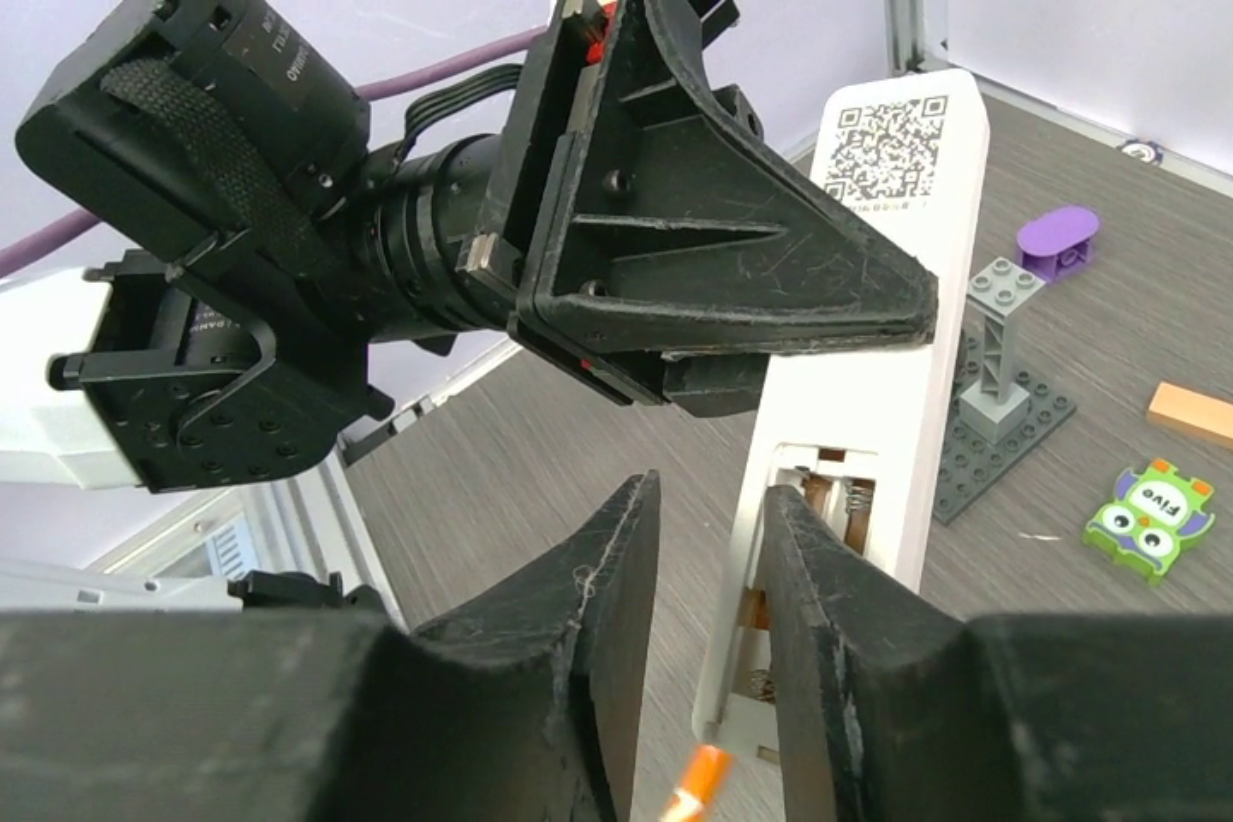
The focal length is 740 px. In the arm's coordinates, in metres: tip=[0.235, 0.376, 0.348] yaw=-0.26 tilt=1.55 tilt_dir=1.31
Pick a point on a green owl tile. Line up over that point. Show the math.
Green owl tile: pixel (1151, 514)
Spot straight below the gripper: (868, 811)
Offset right in the image ≈ 0.188 m
Offset up in the image ≈ 0.145 m
Image right, in the arm's axes = (cos(yaw), sin(yaw)) = (cos(-0.26), sin(-0.26)) = (0.966, -0.257)
Image up, in the arm's axes = (-sin(yaw), cos(yaw)) = (0.257, 0.966)
Move = offset right * image right + offset up * image up = 0.188 * (0.966, -0.257) + 0.145 * (0.257, 0.966) = (0.219, 0.092) m
Goal = tip + move = (0.235, 0.376) + (0.219, 0.092) = (0.454, 0.468) m
Distance to move = sqrt(0.219^2 + 0.092^2) = 0.238 m
Lined up to begin with (within 0.02 m)? 0.238 >= 0.02, so no
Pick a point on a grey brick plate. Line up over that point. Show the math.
Grey brick plate: pixel (1004, 428)
Spot straight below the gripper: (868, 811)
Offset right in the image ≈ 0.119 m
Offset up in the image ≈ 0.216 m
Image right, in the arm's axes = (cos(yaw), sin(yaw)) = (cos(-0.26), sin(-0.26)) = (0.966, -0.257)
Image up, in the arm's axes = (-sin(yaw), cos(yaw)) = (0.257, 0.966)
Move = offset right * image right + offset up * image up = 0.119 * (0.966, -0.257) + 0.216 * (0.257, 0.966) = (0.170, 0.178) m
Goal = tip + move = (0.235, 0.376) + (0.170, 0.178) = (0.405, 0.554) m
Distance to move = sqrt(0.170^2 + 0.178^2) = 0.246 m
Lined up to begin with (within 0.02 m)? 0.246 >= 0.02, so no
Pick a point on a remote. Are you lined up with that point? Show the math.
Remote: pixel (850, 398)
Spot straight below the gripper: (868, 811)
Offset right in the image ≈ 0.030 m (measured in the arm's xy plane; from this camera angle, the point appears left of the landing spot)
Offset up in the image ≈ 0.014 m
Image right, in the arm's axes = (cos(yaw), sin(yaw)) = (cos(-0.26), sin(-0.26)) = (0.966, -0.257)
Image up, in the arm's axes = (-sin(yaw), cos(yaw)) = (0.257, 0.966)
Move = offset right * image right + offset up * image up = 0.030 * (0.966, -0.257) + 0.014 * (0.257, 0.966) = (0.033, 0.006) m
Goal = tip + move = (0.235, 0.376) + (0.033, 0.006) = (0.268, 0.382) m
Distance to move = sqrt(0.033^2 + 0.006^2) = 0.034 m
Lined up (within 0.02 m)? 0.034 >= 0.02, so no
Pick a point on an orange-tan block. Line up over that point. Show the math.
Orange-tan block: pixel (1216, 422)
Spot straight below the gripper: (868, 811)
Offset right in the image ≈ 0.247 m
Offset up in the image ≈ 0.206 m
Image right, in the arm's axes = (cos(yaw), sin(yaw)) = (cos(-0.26), sin(-0.26)) = (0.966, -0.257)
Image up, in the arm's axes = (-sin(yaw), cos(yaw)) = (0.257, 0.966)
Move = offset right * image right + offset up * image up = 0.247 * (0.966, -0.257) + 0.206 * (0.257, 0.966) = (0.292, 0.136) m
Goal = tip + move = (0.235, 0.376) + (0.292, 0.136) = (0.527, 0.512) m
Distance to move = sqrt(0.292^2 + 0.136^2) = 0.322 m
Lined up to begin with (within 0.02 m)? 0.322 >= 0.02, so no
